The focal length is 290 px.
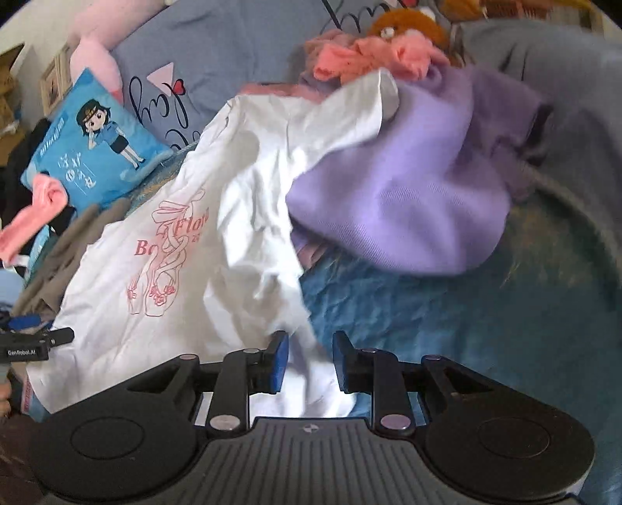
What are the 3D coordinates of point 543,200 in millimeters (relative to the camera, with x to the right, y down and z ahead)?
(232, -69, 214)

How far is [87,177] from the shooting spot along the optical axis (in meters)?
0.567

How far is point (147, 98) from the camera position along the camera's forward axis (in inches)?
24.53

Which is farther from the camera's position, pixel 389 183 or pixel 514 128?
pixel 514 128

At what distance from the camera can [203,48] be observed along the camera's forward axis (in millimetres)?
526

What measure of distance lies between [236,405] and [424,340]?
144 millimetres

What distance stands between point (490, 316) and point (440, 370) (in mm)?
123

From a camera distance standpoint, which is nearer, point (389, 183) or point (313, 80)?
point (389, 183)

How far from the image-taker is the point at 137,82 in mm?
594

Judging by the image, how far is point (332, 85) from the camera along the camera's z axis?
0.353 meters

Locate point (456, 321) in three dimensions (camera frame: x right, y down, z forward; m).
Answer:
(0.097, 0.035, 0.174)

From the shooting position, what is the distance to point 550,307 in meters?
0.153

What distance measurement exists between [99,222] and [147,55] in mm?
499

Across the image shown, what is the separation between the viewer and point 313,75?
0.353m

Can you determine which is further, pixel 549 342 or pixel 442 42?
pixel 442 42

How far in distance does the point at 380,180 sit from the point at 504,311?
0.405 feet

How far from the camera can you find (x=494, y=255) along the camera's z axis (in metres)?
0.196

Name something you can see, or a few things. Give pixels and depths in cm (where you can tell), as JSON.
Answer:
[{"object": "orange plush toy", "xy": [414, 23]}, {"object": "blue quilt", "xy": [467, 311], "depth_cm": 17.6}, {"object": "purple garment", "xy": [408, 210]}]
